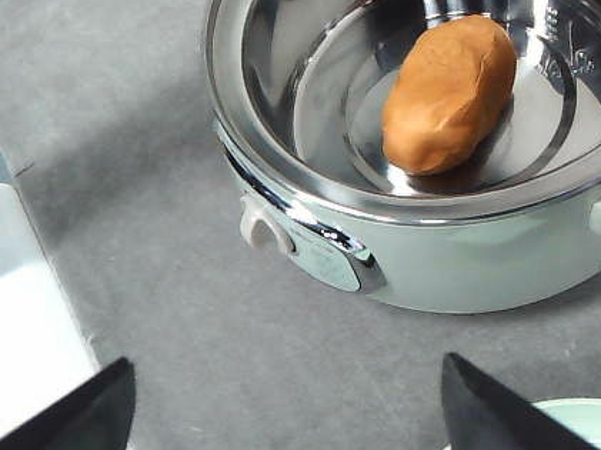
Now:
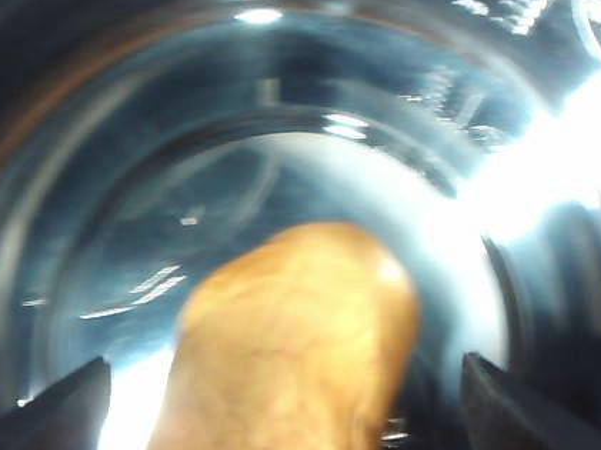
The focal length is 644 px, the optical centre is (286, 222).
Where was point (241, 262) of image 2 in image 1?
[445, 23]
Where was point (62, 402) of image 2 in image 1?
on the gripper
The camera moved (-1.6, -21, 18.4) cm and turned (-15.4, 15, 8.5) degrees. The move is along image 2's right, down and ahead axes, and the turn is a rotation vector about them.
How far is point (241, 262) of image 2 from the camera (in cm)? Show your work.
Same point in image 1: (445, 23)
Lens distortion: small
With the camera's turn undone = (445, 23) rotated by (15.4, -15, -8.5) degrees = (234, -193)
Shift in y = -193 - 262 = -455 px
Pixels from centre = -193 - 222 = -415 px
Depth = (focal length * move down - pixels from centre * move ahead) / shift = (644 * (-21) - (-415) * 18.4) / (-455) = (-13524 - (-7636)) / (-455) = -5888 / (-455) = 12.9 cm
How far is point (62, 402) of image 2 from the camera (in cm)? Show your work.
Same point in image 1: it moves with the camera, so can't triangulate
Estimated depth: about 10.4 cm
